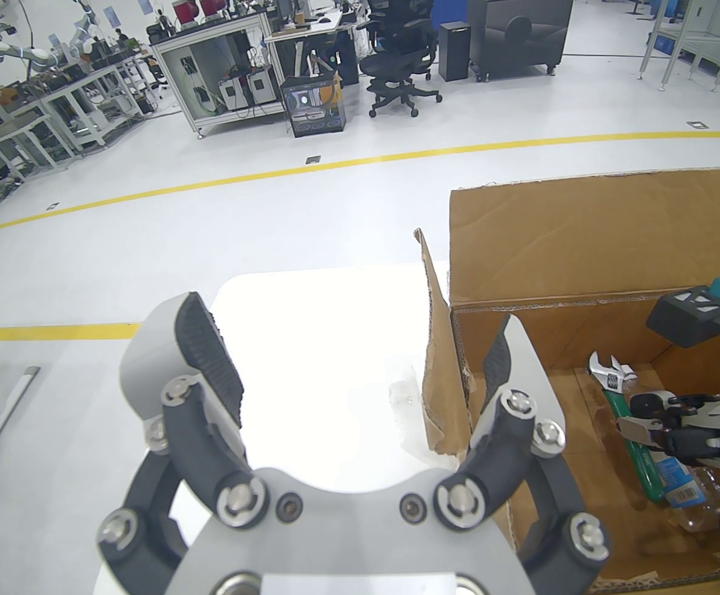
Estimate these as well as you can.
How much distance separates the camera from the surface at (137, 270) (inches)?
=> 68
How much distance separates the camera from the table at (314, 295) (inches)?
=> 22
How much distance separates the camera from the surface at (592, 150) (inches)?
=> 74
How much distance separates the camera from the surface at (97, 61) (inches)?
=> 139
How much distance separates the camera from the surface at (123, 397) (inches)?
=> 47
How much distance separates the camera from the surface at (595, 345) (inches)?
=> 14
